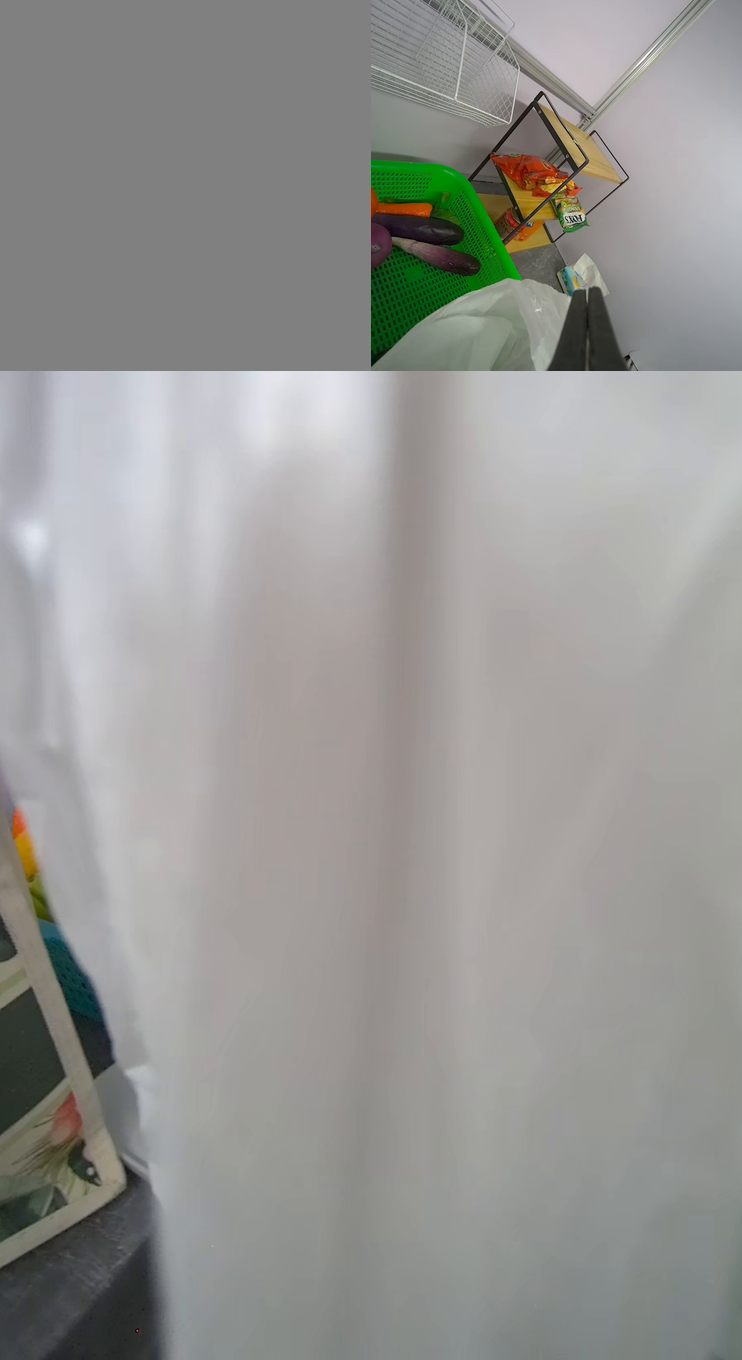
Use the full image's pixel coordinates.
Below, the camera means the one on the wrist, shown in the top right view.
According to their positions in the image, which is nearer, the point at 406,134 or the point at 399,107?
the point at 399,107

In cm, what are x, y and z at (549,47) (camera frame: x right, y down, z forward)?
(-1.2, -31.8, 51.4)

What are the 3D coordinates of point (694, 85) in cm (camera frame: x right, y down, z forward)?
(45.4, -30.4, 62.0)

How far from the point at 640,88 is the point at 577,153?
47.0cm

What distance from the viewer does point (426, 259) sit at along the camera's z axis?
455 millimetres

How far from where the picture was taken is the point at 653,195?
68.3 centimetres

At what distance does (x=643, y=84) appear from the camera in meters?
0.715

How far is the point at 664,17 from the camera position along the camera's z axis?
60.6cm

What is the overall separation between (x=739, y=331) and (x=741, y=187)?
0.386 metres

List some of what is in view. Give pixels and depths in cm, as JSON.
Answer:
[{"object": "orange carrot", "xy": [404, 209], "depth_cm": 47.4}]

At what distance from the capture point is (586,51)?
574 millimetres

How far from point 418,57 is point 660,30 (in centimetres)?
68.9

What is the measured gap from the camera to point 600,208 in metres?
0.789

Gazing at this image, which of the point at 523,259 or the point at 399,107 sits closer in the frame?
the point at 399,107

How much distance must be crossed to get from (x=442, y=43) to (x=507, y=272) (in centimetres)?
44.6

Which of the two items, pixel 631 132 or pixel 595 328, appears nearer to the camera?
pixel 595 328

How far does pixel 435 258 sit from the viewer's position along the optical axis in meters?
0.458

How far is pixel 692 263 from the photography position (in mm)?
609
